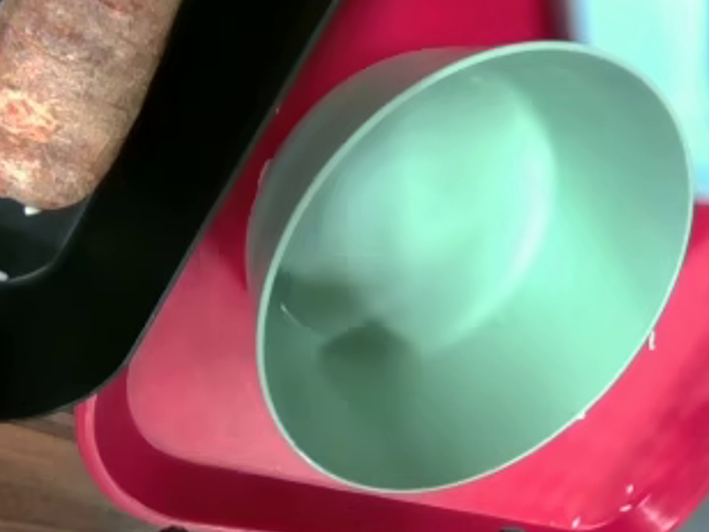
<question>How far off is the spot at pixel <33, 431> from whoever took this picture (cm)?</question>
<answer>The spot at pixel <33, 431> sits about 20.0 cm away.</answer>
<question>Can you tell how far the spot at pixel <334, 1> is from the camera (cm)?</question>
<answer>Estimated at 13.6 cm.</answer>
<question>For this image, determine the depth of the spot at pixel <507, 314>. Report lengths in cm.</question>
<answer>The camera is 23.5 cm from the spot at pixel <507, 314>.</answer>
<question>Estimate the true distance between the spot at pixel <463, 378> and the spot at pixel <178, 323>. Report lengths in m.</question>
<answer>Estimated: 0.088 m.</answer>
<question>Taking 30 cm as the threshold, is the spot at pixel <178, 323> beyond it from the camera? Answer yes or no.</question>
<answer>No.</answer>
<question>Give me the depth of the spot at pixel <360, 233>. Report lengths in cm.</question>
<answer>Its depth is about 20.8 cm.</answer>
